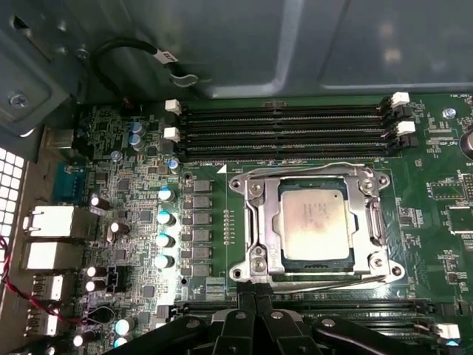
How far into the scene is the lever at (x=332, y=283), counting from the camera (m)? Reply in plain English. Seen from the camera, the lever at (x=332, y=283) lies at a depth of 0.170 metres.
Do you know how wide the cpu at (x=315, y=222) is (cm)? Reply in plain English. The real width of the cpu at (x=315, y=222) is roughly 3.8 centimetres.
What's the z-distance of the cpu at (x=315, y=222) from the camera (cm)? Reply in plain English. The cpu at (x=315, y=222) is at a depth of 17.4 centimetres.
